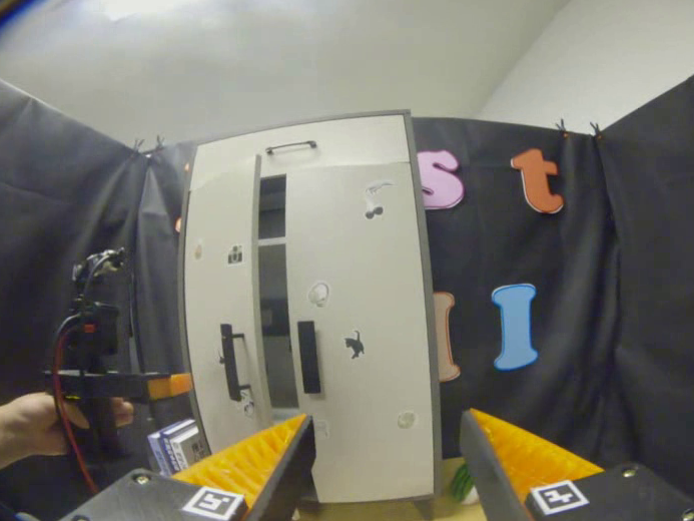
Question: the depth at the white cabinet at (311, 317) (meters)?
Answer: 0.559 meters

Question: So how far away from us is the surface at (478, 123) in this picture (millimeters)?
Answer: 1052 millimeters

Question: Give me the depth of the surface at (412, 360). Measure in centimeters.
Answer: 52.6 centimeters

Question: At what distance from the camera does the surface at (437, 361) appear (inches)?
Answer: 20.3 inches

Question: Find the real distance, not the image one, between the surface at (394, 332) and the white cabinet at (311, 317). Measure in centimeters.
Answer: 14.8 centimeters

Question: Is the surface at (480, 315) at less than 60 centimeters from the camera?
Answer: no

